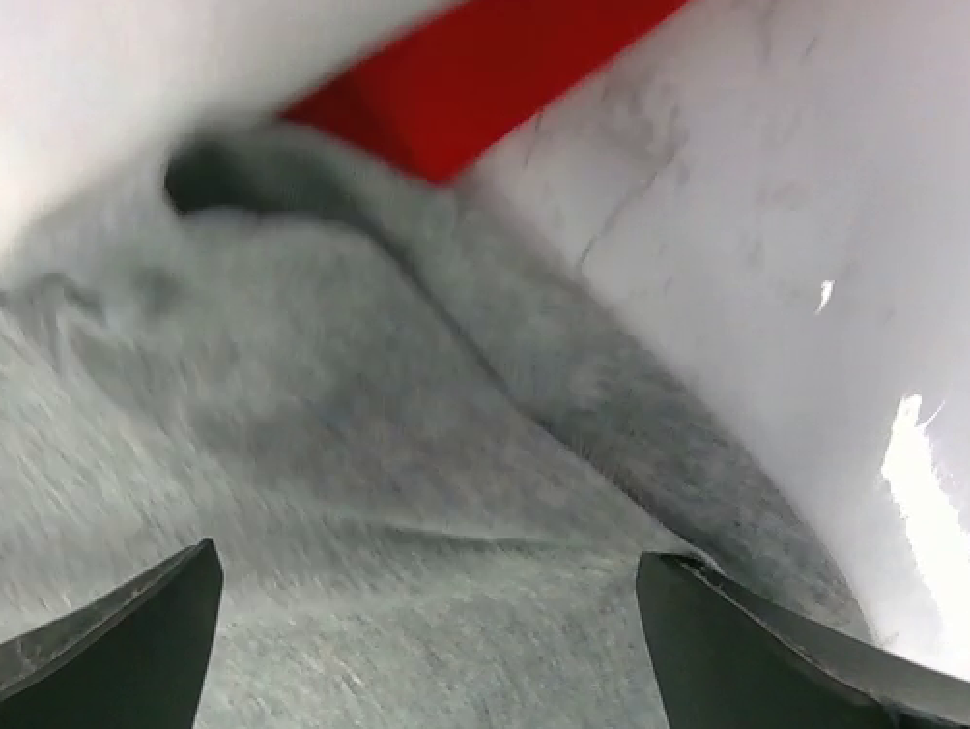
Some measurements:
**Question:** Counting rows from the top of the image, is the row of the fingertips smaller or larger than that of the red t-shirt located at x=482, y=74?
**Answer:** The row number is larger for the fingertips.

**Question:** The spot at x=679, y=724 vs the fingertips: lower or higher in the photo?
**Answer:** The spot at x=679, y=724 is lower in the photo.

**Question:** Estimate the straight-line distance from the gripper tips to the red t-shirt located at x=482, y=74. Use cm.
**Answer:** That's about 8.7 centimetres.

